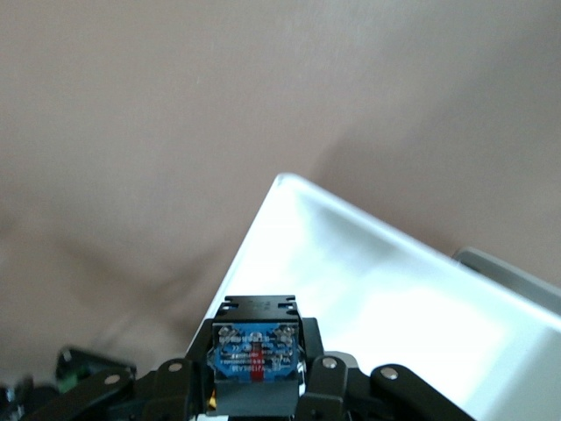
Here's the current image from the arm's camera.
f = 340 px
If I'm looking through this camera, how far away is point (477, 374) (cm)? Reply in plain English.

From where the picture was taken, point (477, 374) is about 30.9 centimeters away.

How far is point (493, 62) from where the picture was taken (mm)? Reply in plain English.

Looking through the camera, point (493, 62) is about 276 millimeters away.

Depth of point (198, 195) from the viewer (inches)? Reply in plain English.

From the lens, point (198, 195) is about 11.7 inches away.

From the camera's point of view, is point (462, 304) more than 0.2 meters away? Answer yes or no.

yes

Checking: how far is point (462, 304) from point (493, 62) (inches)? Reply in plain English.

The straight-line distance between point (462, 304) and point (493, 62) is 8.2 inches.

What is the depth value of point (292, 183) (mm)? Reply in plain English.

Relative to the camera, point (292, 183) sits at a depth of 292 millimeters.

